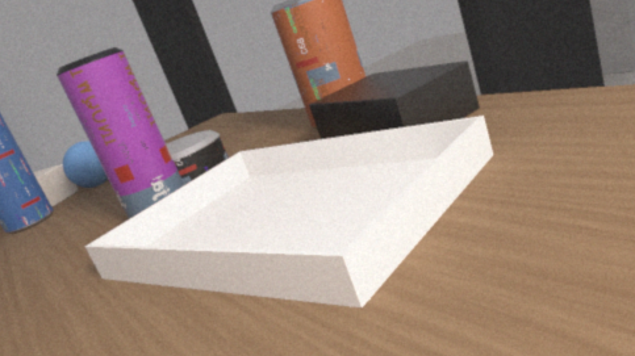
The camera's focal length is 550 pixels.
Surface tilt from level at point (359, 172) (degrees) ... 0°
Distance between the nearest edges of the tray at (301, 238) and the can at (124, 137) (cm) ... 3.5 cm
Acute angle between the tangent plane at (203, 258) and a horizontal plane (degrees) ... 89°
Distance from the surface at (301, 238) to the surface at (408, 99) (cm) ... 13.9 cm
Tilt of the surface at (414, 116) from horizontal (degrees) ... 90°
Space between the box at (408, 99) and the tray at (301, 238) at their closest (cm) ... 2.4 cm
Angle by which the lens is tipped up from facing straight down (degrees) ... 73°
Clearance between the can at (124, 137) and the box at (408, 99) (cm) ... 12.2 cm
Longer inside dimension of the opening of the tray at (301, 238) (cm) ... 20.4 cm
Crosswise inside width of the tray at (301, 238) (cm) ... 14.5 cm
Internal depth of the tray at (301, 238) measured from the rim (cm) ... 2.2 cm
